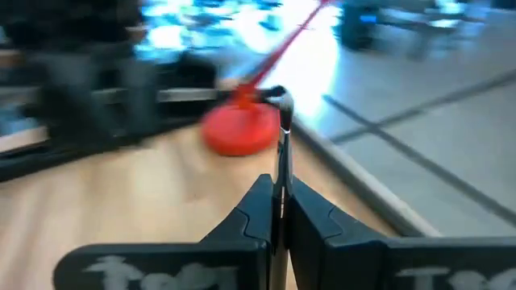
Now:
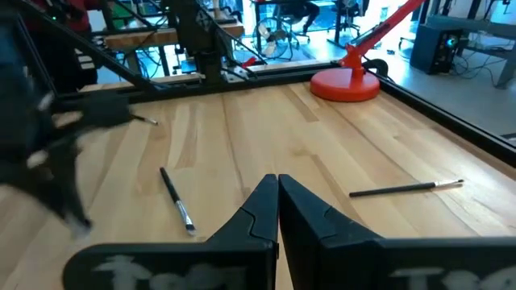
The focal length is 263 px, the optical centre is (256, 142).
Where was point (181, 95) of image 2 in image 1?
[30, 169]
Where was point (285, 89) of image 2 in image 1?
[172, 139]
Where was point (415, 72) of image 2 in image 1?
[345, 52]
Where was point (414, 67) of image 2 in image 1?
[344, 45]
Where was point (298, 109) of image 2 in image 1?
[181, 176]
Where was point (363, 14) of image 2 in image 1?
out of view
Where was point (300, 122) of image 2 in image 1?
[178, 202]
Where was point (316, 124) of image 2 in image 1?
[197, 205]
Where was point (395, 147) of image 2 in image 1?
hidden
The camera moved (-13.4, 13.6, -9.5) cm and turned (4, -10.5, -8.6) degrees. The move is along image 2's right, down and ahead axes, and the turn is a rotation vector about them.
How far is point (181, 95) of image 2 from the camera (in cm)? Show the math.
Match in image 1: (30, 169)
Lens distortion: small
Corrected for the turn = (30, 169) rotated by (-4, 10.5, 8.6) degrees = (100, 156)
Shift in x = 100 − 181 = -81 px
Pixels from centre = 100 − 256 = -156 px
Depth = (focal length × move right − pixels from centre × move ahead) ÷ shift = (263 × (-13.4) − (-156) × (-9.5)) ÷ (-81) = (-3524.2 − 1482) ÷ (-81) = -5006.2 ÷ (-81) = 61.8 cm
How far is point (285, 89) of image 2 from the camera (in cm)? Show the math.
Match in image 1: (172, 139)
Lens distortion: small
Corrected for the turn = (172, 139) rotated by (-4, 10.5, 8.6) degrees = (223, 149)
Shift in x = 223 − 285 = -62 px
Pixels from centre = 223 − 256 = -33 px
Depth = (focal length × move right − pixels from centre × move ahead) ÷ shift = (263 × (-13.4) − (-33) × (-9.5)) ÷ (-62) = (-3524.2 − 313.5) ÷ (-62) = -3837.7 ÷ (-62) = 61.9 cm
